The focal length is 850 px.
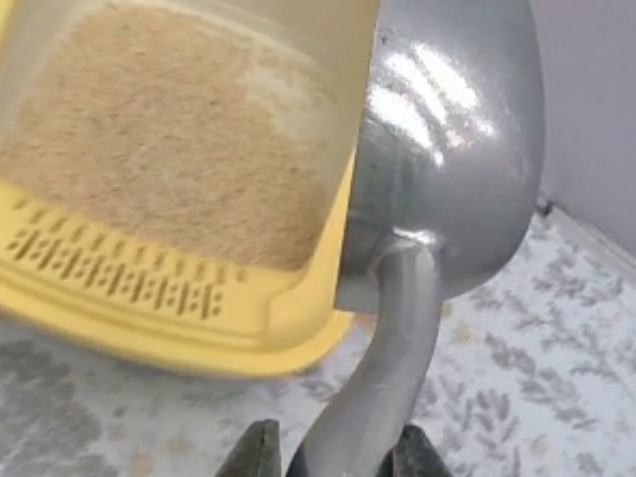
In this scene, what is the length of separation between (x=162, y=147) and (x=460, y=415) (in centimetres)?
28.5

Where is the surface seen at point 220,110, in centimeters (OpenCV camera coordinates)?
(-7.4, -9.6, 66.4)

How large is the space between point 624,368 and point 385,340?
56.0 centimetres

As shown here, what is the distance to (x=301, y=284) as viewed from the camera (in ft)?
1.621

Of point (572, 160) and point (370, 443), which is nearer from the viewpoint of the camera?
point (370, 443)

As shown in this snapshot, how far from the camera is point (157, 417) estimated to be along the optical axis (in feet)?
1.759

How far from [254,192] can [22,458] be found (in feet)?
0.811

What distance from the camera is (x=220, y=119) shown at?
0.659m

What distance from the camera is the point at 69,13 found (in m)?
0.675

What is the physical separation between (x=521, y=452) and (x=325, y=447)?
49.9cm

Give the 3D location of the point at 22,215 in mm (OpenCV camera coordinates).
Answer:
(-167, -12, 487)

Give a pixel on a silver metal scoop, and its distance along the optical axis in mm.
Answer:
[445, 110], 167 mm

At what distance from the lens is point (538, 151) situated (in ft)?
0.581

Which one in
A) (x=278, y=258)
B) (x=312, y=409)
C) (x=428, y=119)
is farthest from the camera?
(x=278, y=258)

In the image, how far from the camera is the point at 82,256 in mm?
482

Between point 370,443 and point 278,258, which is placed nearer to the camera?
point 370,443

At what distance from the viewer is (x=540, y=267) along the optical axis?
683mm

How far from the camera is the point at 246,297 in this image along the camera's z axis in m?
0.493
